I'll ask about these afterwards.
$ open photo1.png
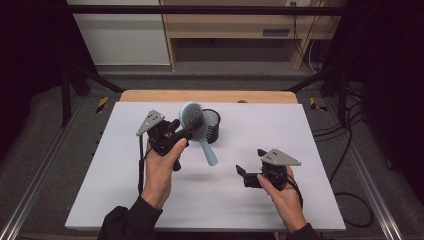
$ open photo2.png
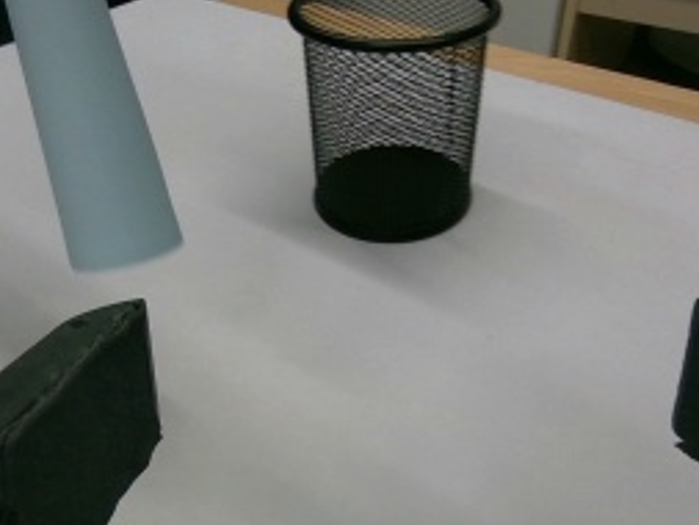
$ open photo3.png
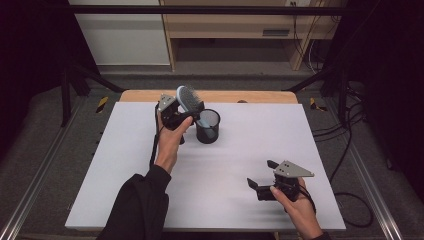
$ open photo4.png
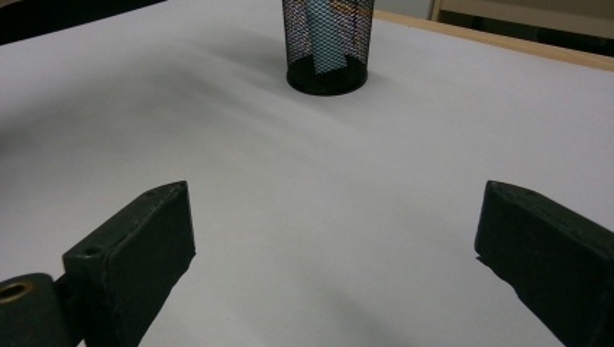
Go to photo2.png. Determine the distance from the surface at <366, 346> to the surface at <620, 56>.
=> 183.7 cm
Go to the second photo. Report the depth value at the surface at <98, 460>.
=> 7.5 cm
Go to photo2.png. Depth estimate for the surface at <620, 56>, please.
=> 176.9 cm
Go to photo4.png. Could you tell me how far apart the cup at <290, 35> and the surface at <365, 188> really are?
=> 15.8 cm
